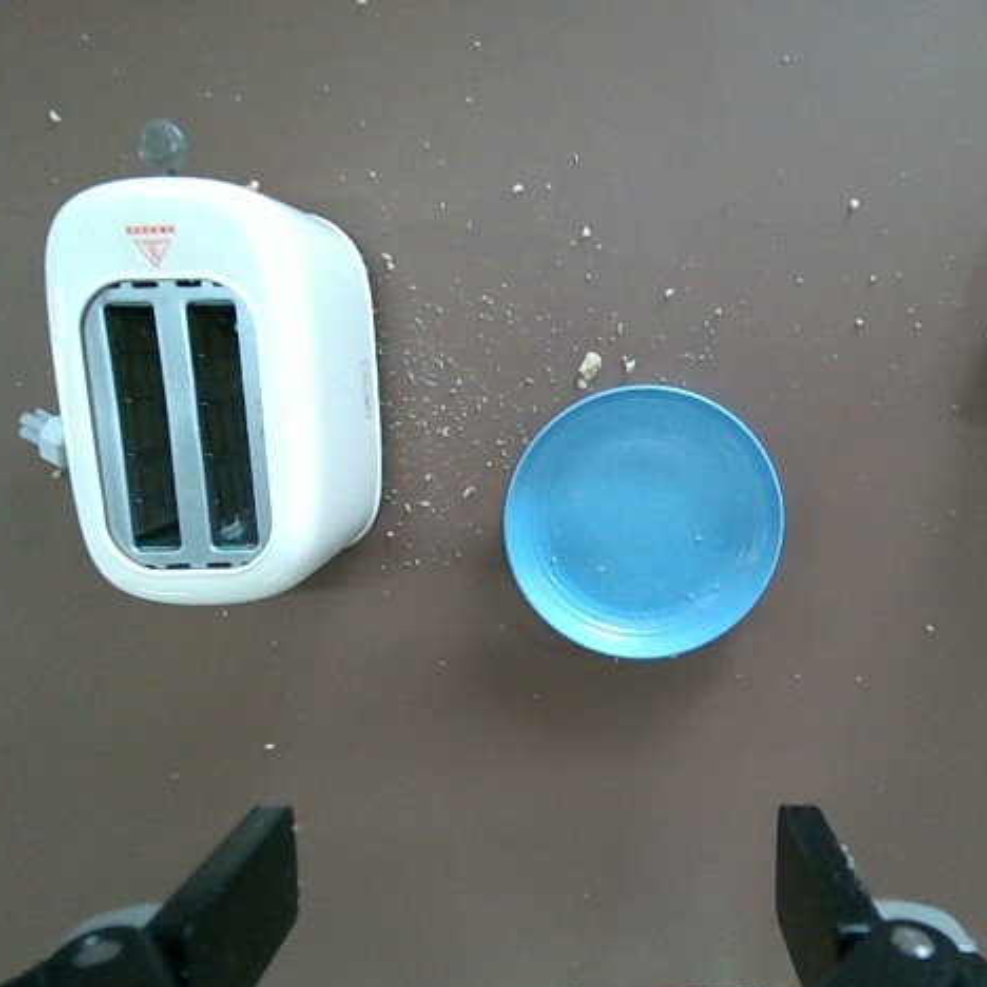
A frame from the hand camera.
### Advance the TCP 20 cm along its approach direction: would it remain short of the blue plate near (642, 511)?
yep

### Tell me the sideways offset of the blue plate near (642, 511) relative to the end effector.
right: 4.6 cm

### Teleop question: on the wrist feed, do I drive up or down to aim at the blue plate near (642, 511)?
up

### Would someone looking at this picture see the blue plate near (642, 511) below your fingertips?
nope

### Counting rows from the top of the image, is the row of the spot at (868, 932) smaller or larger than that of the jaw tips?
larger

